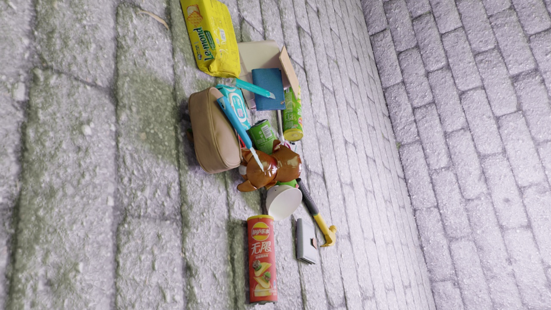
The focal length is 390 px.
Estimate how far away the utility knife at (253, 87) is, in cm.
117.4
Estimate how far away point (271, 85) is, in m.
1.227
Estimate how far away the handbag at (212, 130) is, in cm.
95.8
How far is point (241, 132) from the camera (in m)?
0.946
